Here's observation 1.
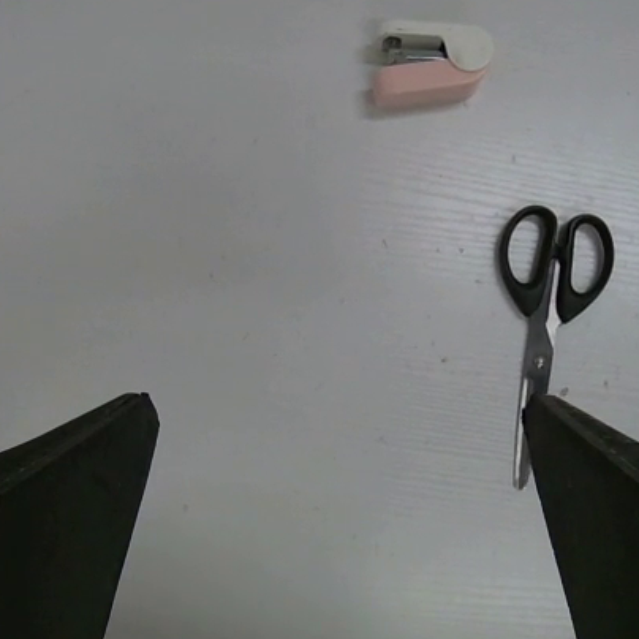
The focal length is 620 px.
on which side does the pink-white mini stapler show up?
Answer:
right
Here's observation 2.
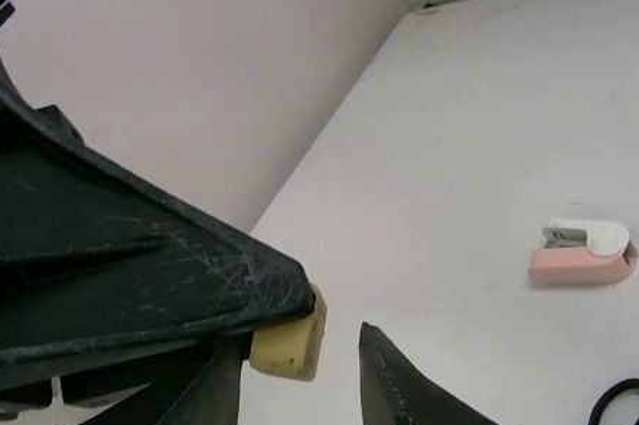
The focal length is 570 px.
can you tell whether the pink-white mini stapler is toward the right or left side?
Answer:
right
